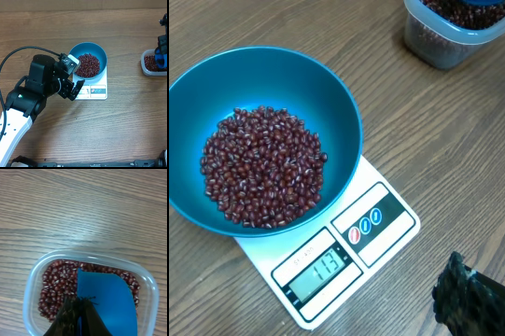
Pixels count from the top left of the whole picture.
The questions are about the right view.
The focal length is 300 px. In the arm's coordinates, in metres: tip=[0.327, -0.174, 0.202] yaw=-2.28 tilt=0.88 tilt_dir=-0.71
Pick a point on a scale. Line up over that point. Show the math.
Scale: pixel (374, 224)
Spot straight below the gripper: (298, 294)
Error right in the picture ~ 0.072 m
Error up in the picture ~ 0.063 m
Picture right, in the arm's axes = (cos(yaw), sin(yaw)) = (cos(-2.28), sin(-2.28)) = (-0.651, -0.759)
Picture up, in the arm's axes = (-sin(yaw), cos(yaw)) = (0.759, -0.651)
Move = error right * picture right + error up * picture up = 0.072 * (-0.651, -0.759) + 0.063 * (0.759, -0.651) = (0.001, -0.096) m
New position = tip + move = (0.327, -0.174) + (0.001, -0.096) = (0.328, -0.270) m
Distance to move = sqrt(0.001**2 + (-0.096)**2) = 0.096 m
Lined up to begin with (within 0.02 m)? 0.096 >= 0.02, so no
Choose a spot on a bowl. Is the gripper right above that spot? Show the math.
Bowl: pixel (178, 122)
Spot straight below the gripper: (298, 294)
Error right in the picture ~ -0.106 m
Error up in the picture ~ 0.137 m
Picture right, in the arm's axes = (cos(yaw), sin(yaw)) = (cos(-2.28), sin(-2.28)) = (-0.651, -0.759)
Picture up, in the arm's axes = (-sin(yaw), cos(yaw)) = (0.759, -0.651)
Move = error right * picture right + error up * picture up = -0.106 * (-0.651, -0.759) + 0.137 * (0.759, -0.651) = (0.173, -0.009) m
New position = tip + move = (0.327, -0.174) + (0.173, -0.009) = (0.500, -0.183) m
Distance to move = sqrt(0.173**2 + (-0.009)**2) = 0.173 m
Lined up (within 0.02 m)? 0.173 >= 0.02, so no
